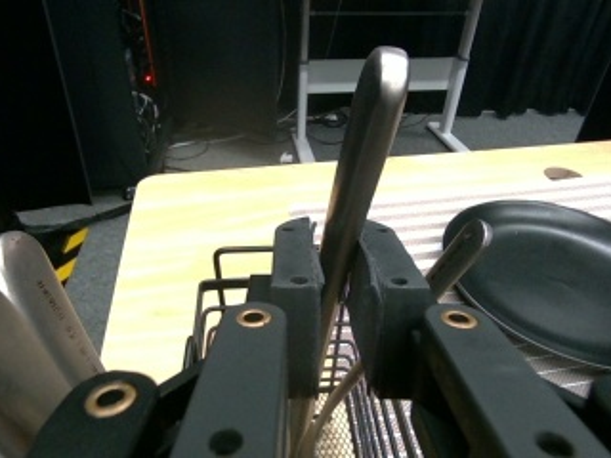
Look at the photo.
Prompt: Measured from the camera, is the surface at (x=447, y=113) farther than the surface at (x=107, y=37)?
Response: Yes

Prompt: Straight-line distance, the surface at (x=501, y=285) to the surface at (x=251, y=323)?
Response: 1.2 feet

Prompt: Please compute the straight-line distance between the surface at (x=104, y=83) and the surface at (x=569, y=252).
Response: 4.3 feet

